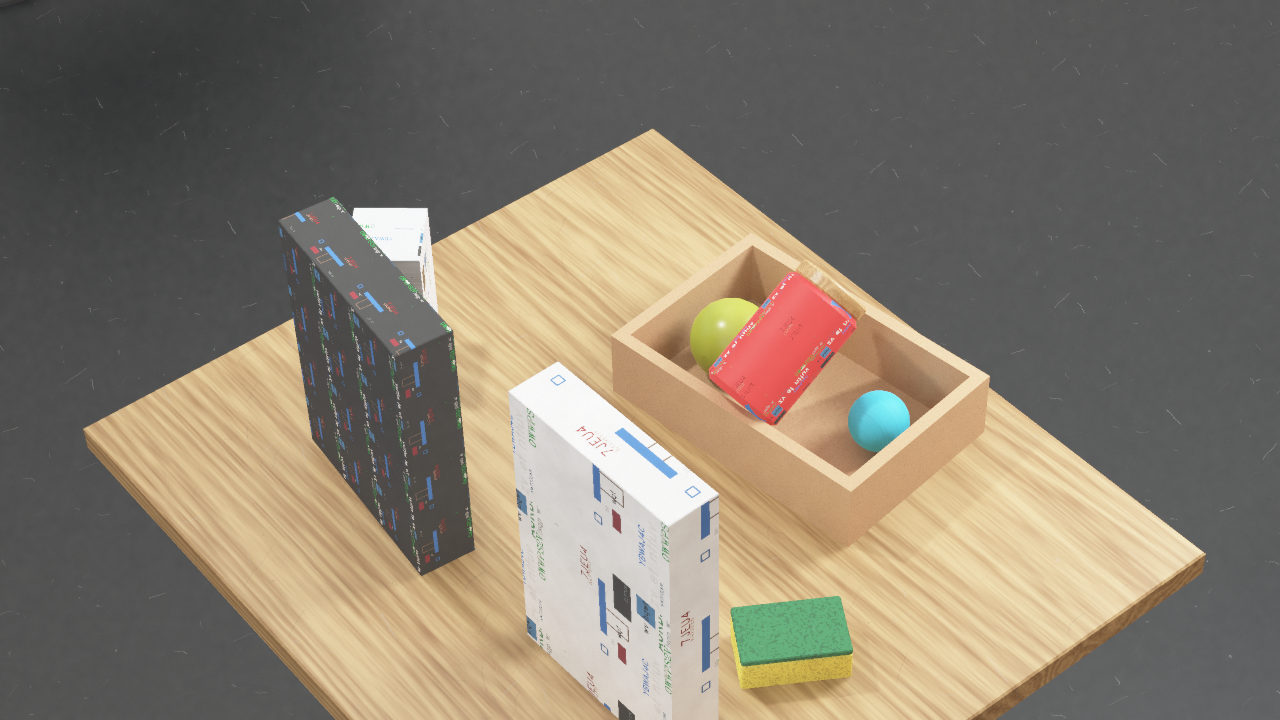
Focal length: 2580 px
Where along the depth axis is the jar at (787, 343), counting from the camera? Give it in meters. Round it.
2.4
From where this photo was taken, how far away is the surface at (649, 698)? Give it in meters. Round it.
2.2
Estimate, in the real 3D scene, the distance from the jar at (787, 343) to the box at (379, 384). Give it in meters. Round it.
0.4
Estimate the distance between the camera and the box at (379, 384). Give it in meters. Round it.
2.2
Which is nearer in depth, the surface at (1215, 23) or the sponge at (791, 642)?
sponge at (791, 642)
What is the depth value of the surface at (535, 546)? Give it in meters. Round it.
2.2
dist the surface at (798, 489) to the sponge at (791, 642)? Give it in meters. Round it.
0.2
